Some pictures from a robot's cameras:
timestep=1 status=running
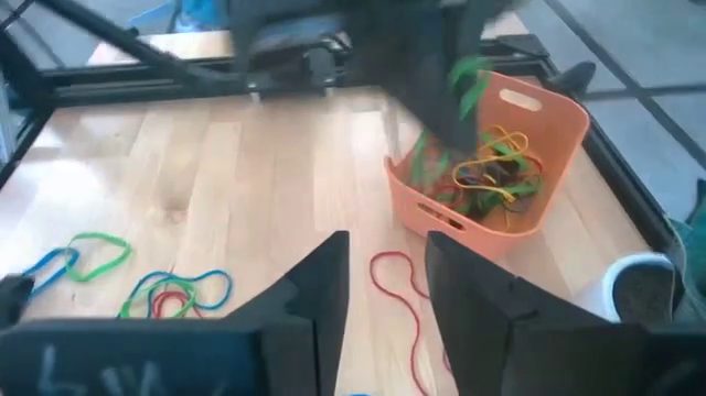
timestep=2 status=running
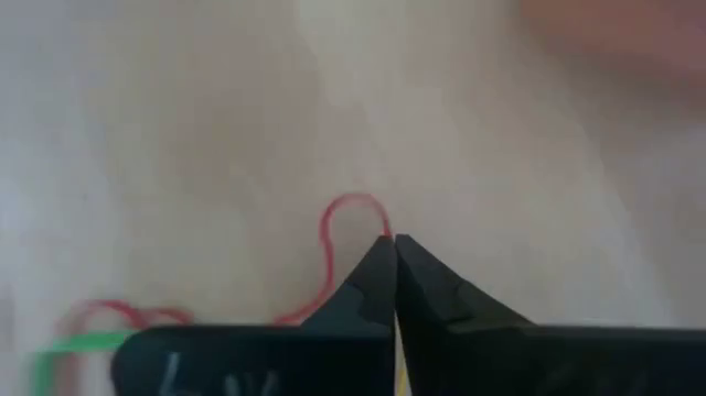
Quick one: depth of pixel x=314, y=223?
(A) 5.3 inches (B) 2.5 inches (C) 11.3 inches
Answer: (A) 5.3 inches
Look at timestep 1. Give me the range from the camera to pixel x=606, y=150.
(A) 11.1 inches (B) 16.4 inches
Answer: (B) 16.4 inches
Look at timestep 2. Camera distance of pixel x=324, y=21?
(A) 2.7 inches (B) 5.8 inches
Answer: (B) 5.8 inches
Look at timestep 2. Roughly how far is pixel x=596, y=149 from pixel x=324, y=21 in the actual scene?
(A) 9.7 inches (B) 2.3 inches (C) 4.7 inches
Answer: (C) 4.7 inches
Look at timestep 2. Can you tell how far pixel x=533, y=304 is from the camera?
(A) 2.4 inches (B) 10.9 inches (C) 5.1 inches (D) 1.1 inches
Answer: (C) 5.1 inches
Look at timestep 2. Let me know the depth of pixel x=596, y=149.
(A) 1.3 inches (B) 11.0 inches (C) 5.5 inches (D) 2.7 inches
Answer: (C) 5.5 inches
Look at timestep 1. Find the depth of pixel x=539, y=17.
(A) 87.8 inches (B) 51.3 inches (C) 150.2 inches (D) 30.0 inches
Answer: (A) 87.8 inches
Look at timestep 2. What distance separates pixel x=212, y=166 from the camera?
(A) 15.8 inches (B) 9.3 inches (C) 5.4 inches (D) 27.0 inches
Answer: (C) 5.4 inches
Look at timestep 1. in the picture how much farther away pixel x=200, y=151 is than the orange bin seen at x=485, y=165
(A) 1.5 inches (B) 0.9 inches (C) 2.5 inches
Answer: (C) 2.5 inches
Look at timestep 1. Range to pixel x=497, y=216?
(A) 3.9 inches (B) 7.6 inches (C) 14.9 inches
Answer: (C) 14.9 inches
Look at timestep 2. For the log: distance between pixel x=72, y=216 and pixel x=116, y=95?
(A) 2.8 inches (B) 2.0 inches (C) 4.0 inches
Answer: (B) 2.0 inches
